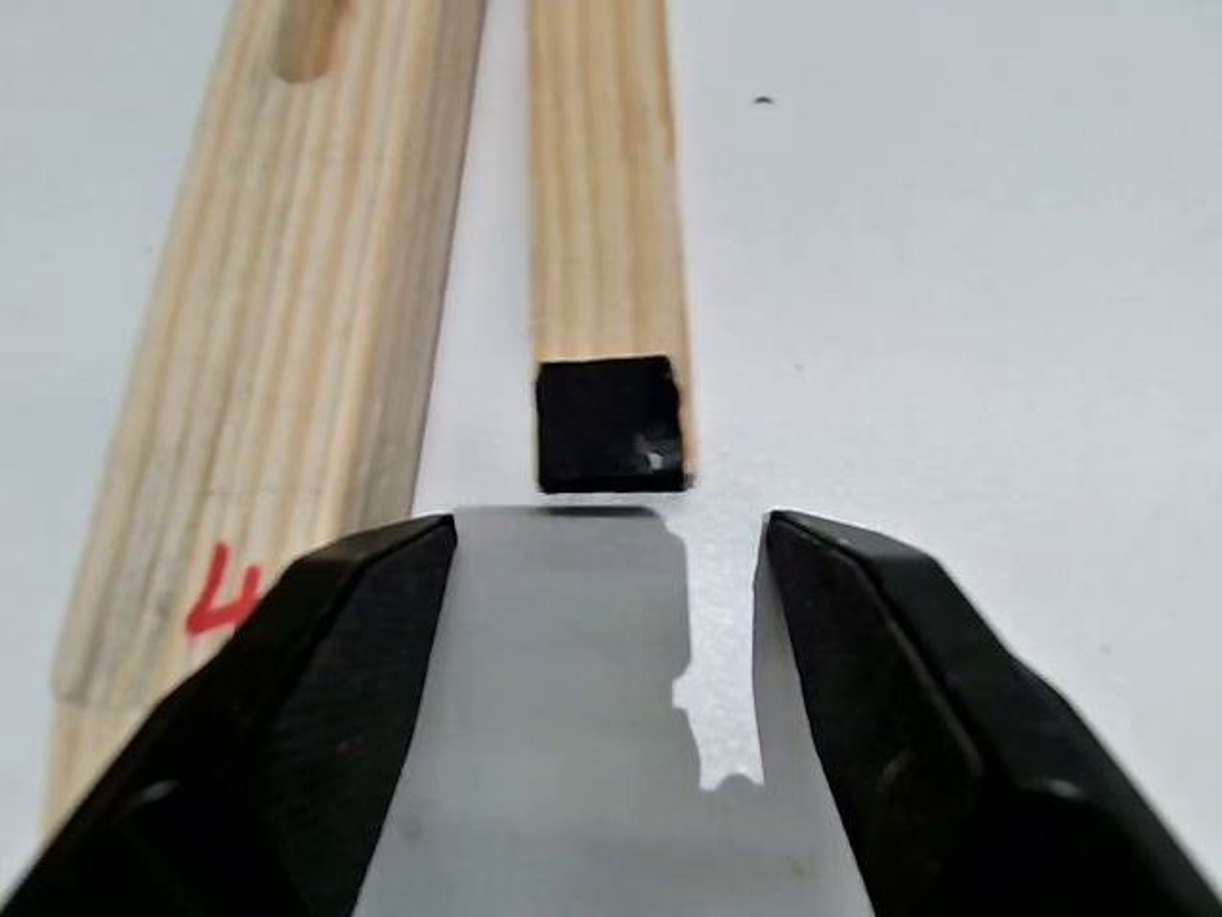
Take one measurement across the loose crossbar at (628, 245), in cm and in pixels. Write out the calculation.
Physical size ≈ 2.4 cm
Edges: (532, 249), (680, 243)
Apparent size = √((680 - 532)² + (249 - 243)²) = 148 px
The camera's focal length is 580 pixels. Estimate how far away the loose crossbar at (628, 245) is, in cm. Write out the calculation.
Depth = focal length × physical size / apparent size = 580 × 2.4 / 148 = 9.4 cm
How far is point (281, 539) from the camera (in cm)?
7.8
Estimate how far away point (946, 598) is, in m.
0.064
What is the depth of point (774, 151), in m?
0.108
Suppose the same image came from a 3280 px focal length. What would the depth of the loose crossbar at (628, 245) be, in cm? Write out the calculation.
Depth = focal length × physical size / apparent size = 3280 × 2.4 / 148 = 53.2 cm
